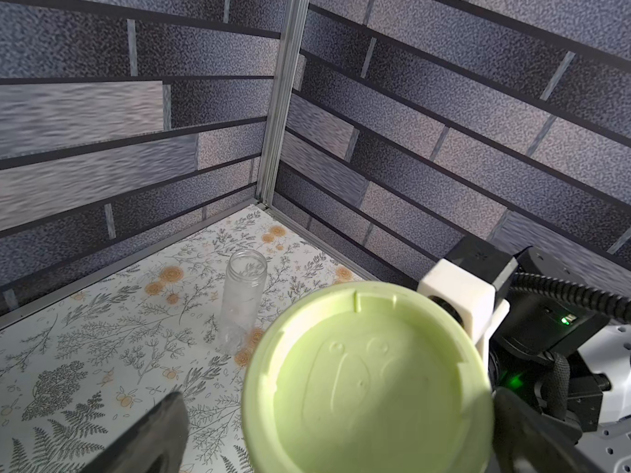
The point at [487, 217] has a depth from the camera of sixty-one centimetres.
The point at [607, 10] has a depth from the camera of forty-one centimetres.
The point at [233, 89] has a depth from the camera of sixty-six centimetres.
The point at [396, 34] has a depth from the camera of fifty-seven centimetres.
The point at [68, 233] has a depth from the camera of fifty-two centimetres.
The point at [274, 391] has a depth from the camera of ten centimetres.
